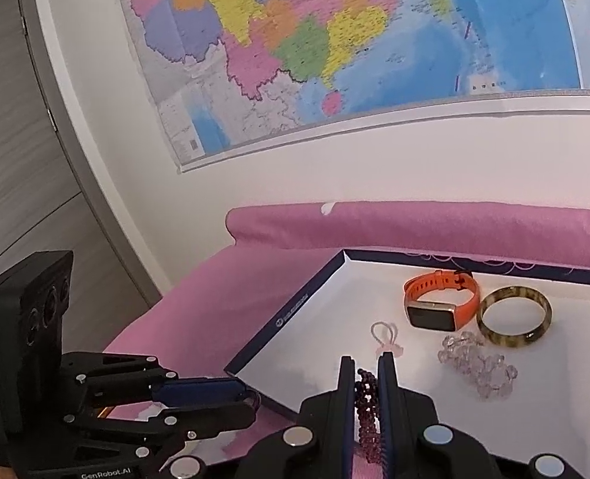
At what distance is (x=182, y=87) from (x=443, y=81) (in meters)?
0.50

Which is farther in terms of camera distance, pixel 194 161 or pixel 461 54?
pixel 194 161

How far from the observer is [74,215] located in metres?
1.28

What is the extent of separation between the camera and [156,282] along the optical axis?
1505 millimetres

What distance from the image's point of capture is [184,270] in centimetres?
123.3

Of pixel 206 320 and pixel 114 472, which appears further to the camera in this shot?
pixel 206 320

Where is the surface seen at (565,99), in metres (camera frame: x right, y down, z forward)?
(0.217, -0.127, 0.224)

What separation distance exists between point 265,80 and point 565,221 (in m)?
0.41

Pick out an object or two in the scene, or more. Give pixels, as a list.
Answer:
- dark red beaded bracelet [369,409]

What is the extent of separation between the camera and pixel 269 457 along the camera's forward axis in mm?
65

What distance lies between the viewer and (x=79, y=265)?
129.7 cm

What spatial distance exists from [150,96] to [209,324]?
1.893 ft

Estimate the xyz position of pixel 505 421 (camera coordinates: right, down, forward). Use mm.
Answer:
(126, 112, 173)

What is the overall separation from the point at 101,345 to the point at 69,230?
0.49m

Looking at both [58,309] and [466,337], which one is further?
[466,337]

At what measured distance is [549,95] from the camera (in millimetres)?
233

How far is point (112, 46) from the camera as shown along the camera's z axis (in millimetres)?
761

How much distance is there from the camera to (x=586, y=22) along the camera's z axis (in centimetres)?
17.4
